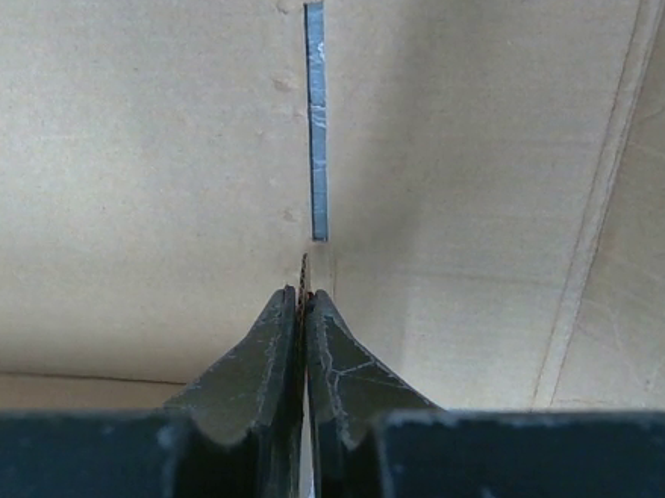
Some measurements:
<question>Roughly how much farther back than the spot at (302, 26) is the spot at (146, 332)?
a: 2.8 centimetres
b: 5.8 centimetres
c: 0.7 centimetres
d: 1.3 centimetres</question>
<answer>b</answer>
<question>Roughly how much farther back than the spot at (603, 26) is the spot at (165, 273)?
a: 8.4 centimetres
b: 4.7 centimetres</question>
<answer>b</answer>
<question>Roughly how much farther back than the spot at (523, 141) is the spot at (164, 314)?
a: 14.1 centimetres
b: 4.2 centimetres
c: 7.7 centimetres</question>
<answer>b</answer>
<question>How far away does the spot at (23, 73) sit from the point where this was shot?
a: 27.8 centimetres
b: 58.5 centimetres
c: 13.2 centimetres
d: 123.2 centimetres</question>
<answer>c</answer>
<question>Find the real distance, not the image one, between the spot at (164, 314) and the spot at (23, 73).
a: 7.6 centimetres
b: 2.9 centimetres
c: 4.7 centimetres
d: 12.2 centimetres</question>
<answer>a</answer>
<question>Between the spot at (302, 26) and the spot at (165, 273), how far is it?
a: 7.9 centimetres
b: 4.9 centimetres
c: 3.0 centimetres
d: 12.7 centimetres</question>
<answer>a</answer>
